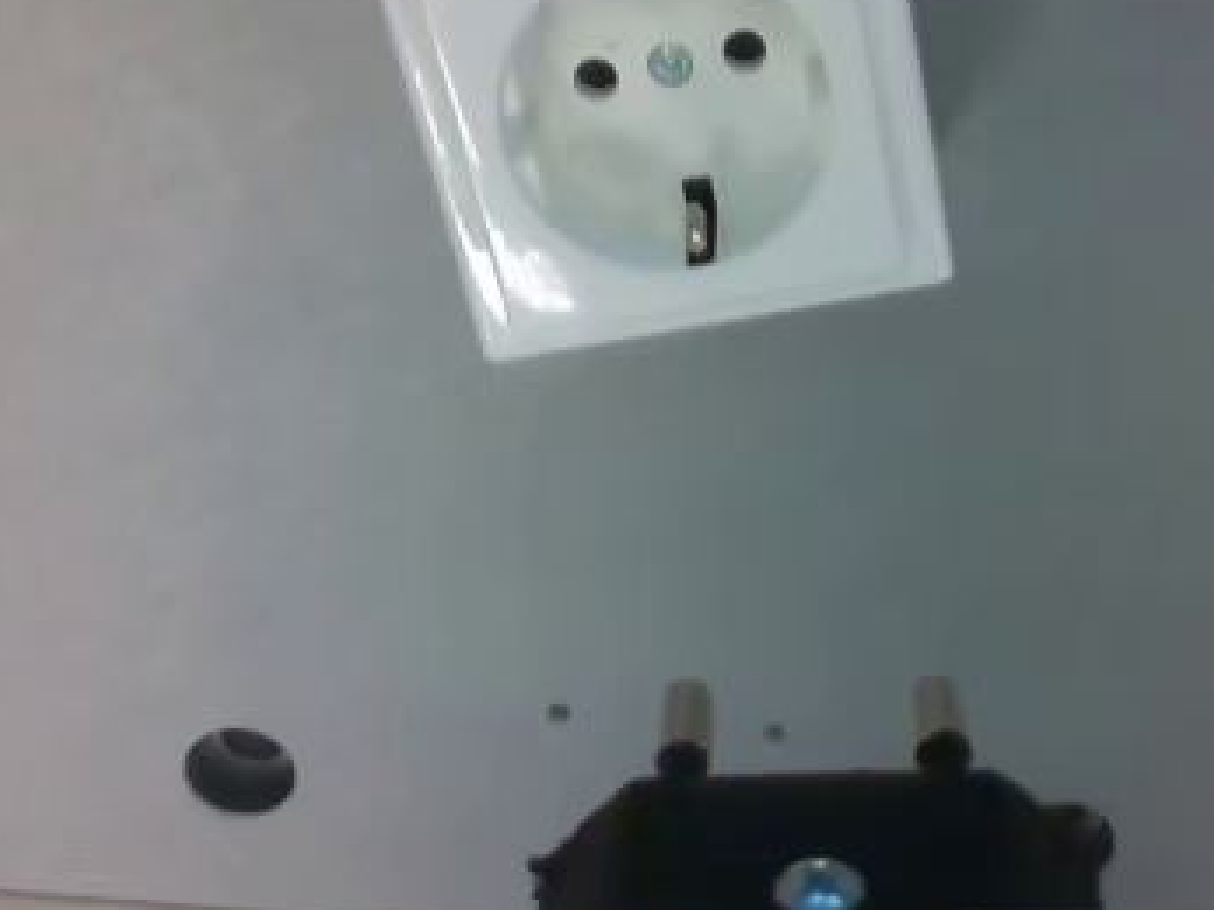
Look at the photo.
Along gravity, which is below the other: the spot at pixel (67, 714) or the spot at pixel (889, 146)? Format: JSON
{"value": "spot at pixel (67, 714)"}

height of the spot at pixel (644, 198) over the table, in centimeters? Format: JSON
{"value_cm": 3.7}

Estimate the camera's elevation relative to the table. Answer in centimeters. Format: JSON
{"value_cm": 28.1}

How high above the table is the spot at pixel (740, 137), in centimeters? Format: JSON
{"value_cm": 3.4}

